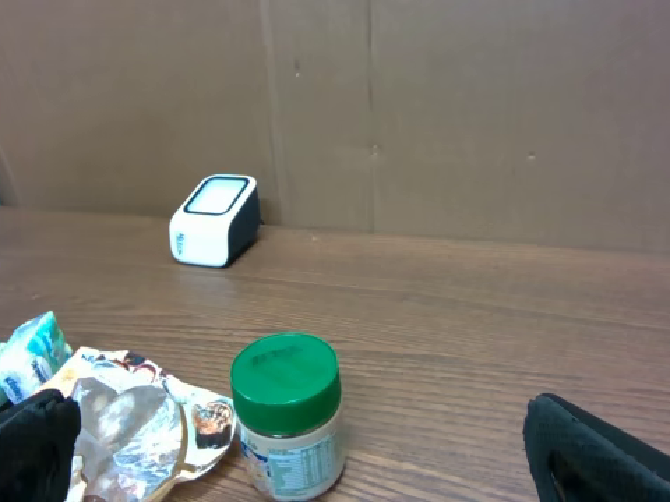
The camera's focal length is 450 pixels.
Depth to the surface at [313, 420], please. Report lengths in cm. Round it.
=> Approximately 25cm.
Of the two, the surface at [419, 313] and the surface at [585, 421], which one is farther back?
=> It's the surface at [419, 313].
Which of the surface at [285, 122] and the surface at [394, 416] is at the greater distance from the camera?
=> I think the surface at [285, 122].
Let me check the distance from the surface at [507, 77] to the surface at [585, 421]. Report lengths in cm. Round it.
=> It's about 52cm.
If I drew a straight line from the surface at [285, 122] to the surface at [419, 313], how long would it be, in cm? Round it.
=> Best guess: 34cm.
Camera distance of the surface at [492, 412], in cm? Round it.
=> I'd say 34cm.
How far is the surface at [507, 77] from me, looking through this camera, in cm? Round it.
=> Maybe 53cm.
